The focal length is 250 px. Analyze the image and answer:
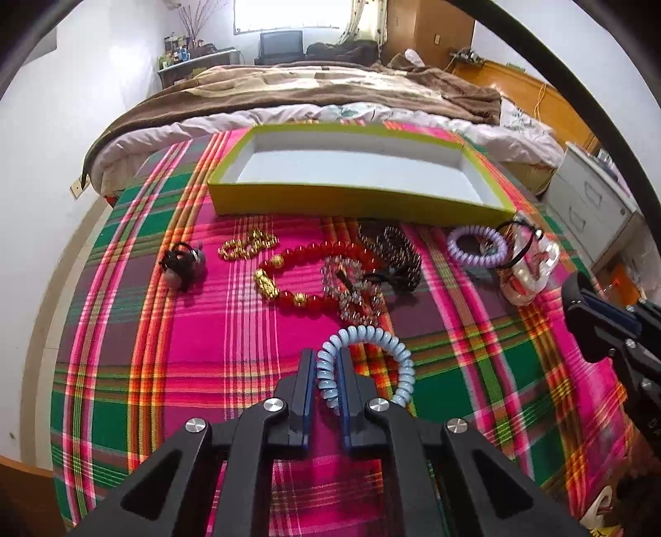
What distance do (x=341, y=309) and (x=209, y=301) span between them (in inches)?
3.43

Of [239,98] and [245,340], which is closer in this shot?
[245,340]

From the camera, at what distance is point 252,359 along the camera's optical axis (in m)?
0.136

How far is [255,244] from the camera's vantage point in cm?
18.3

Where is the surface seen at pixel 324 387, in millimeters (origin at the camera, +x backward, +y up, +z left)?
(-117, -48, 2)

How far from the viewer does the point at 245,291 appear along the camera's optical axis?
0.163m

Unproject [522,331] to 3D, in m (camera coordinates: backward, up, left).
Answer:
(-0.150, -0.033, -0.149)

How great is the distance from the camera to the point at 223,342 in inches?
5.54

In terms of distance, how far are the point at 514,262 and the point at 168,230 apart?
28.8 cm

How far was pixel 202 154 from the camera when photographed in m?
0.286

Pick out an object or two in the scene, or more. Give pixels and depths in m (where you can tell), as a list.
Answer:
- purple spiral tie (477,246)
- plaid-covered table (207,372): 0.129 m
- red bead bracelet (318,256)
- white drawer cabinet (595,203)
- brown blanket (314,91): 0.667 m
- empty yellow-green box (355,198): 0.191 m

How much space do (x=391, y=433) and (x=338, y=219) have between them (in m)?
0.174

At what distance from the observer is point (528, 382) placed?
12.7cm

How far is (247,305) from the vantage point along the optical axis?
156mm

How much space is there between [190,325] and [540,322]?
0.868 feet

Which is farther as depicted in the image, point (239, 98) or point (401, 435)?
point (239, 98)

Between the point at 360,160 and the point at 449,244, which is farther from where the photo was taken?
the point at 360,160

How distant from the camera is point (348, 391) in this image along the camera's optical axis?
86mm
